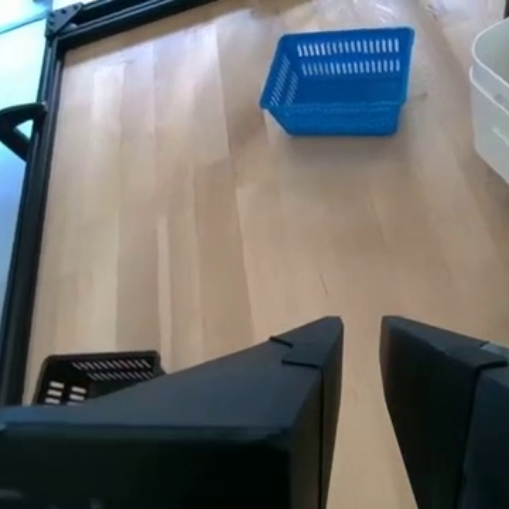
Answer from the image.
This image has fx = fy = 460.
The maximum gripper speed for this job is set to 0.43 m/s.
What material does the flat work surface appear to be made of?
The work surface appears to be made of wood.

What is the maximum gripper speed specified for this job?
0.43 m/s

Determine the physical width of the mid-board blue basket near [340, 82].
I'd say 16.4cm.

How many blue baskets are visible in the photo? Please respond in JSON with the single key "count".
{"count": 1}

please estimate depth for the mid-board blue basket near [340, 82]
55.6cm.

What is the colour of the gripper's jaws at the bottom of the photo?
The gripper's jaws are black.

